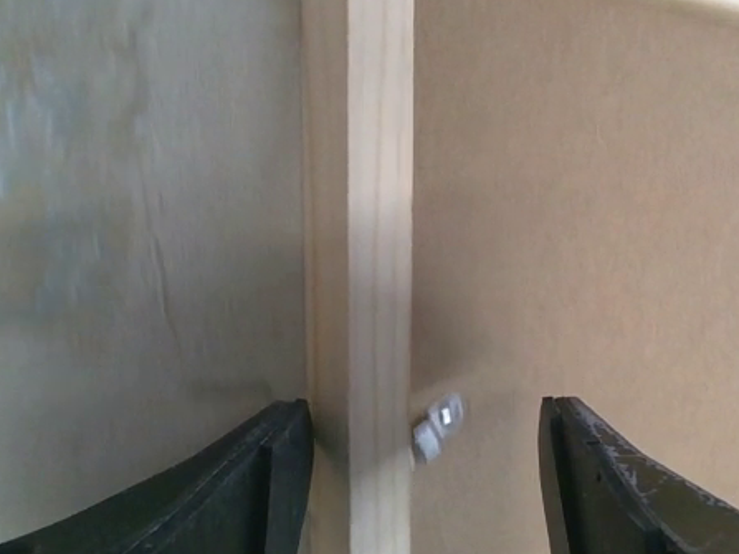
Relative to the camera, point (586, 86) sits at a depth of 17.5 centimetres.
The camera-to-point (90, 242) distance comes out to 13.3 centimetres.
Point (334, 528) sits 15.3 centimetres from the camera.
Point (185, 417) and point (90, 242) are 3.8 centimetres apart.
